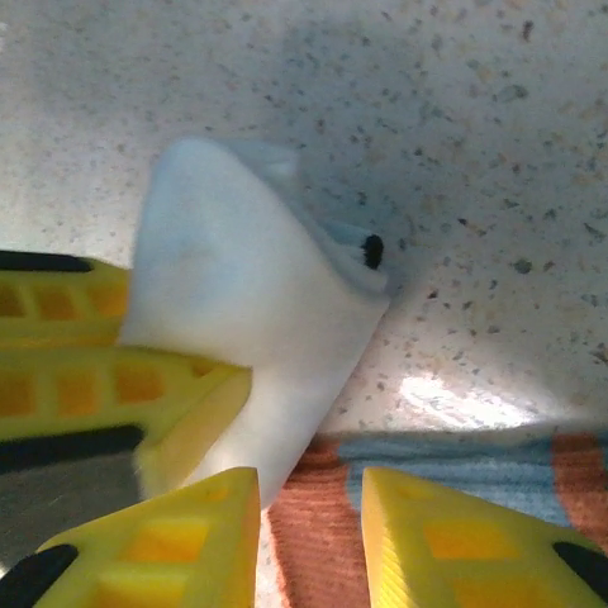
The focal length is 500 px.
Q: If I flick the grey-blue sock at (504,462) sideways toward whichever left-or-right border of the image is farthest, does it go right or left?
A: Left
Q: If this photo were placed immediately to the right of another photo, would the grey-blue sock at (504,462) be closer to the join than to this photo's outer edge?
A: No
